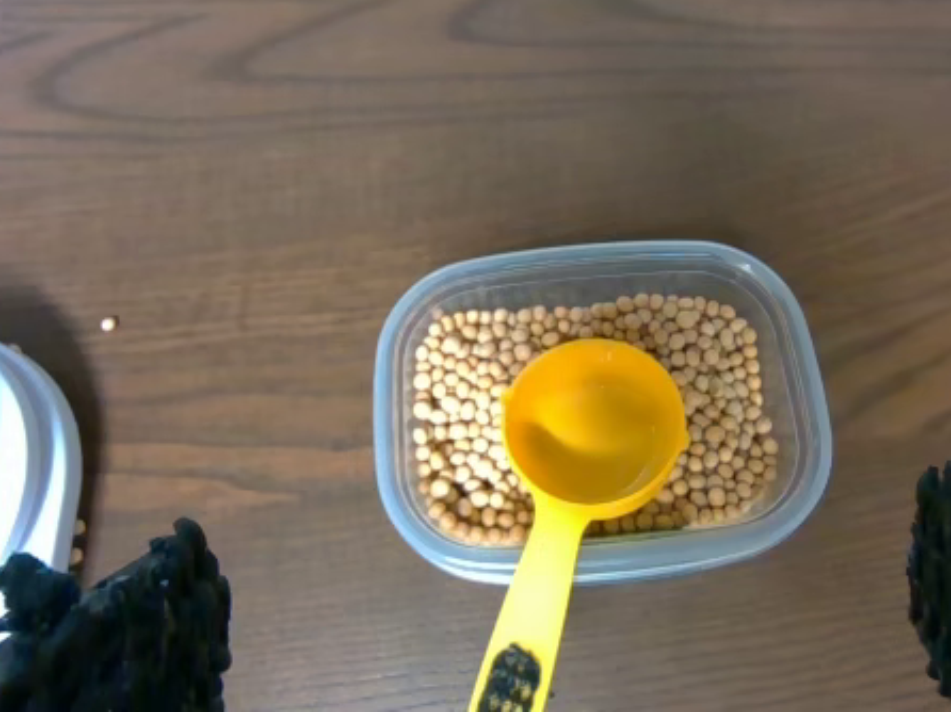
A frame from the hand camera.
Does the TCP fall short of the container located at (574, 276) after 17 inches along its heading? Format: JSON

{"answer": false}

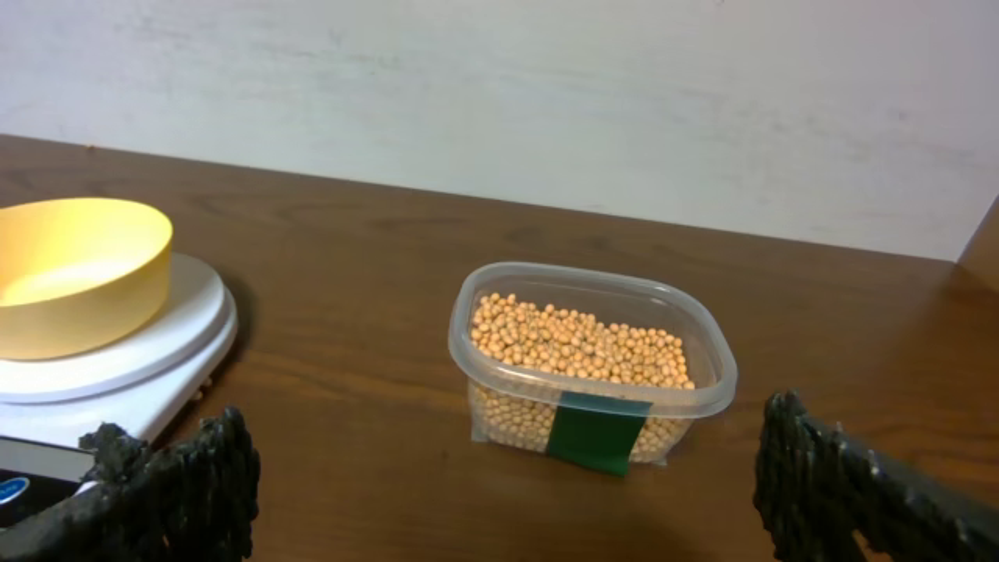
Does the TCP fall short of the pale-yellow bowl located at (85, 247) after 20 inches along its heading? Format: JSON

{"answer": false}

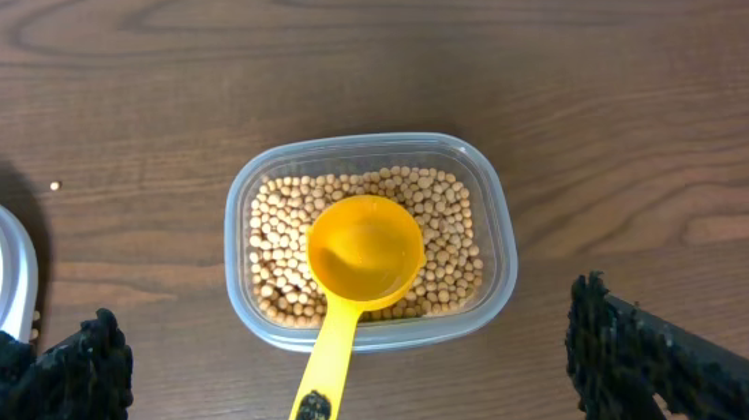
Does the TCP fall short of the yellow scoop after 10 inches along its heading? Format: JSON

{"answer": false}

